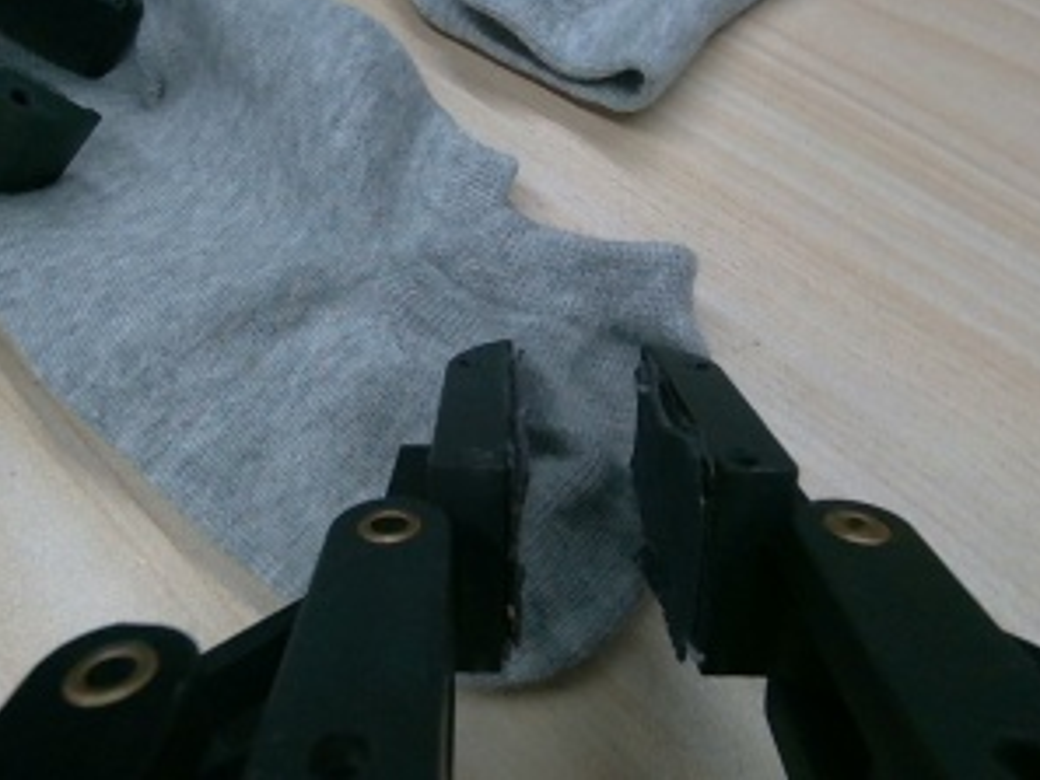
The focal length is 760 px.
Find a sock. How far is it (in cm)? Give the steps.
Location: (278, 246)
Edges: (176, 500), (452, 124)
Span in pixels = sqrt((452 - 176)**2 + (500 - 124)**2) = 466 px
Real span ~ 7.2 cm
Distance = focal length * real span / span in pixels = 760 * 7.2 / 466 = 11.7 cm
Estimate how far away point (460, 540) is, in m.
0.069
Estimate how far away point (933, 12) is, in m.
0.163
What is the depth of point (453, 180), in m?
0.119
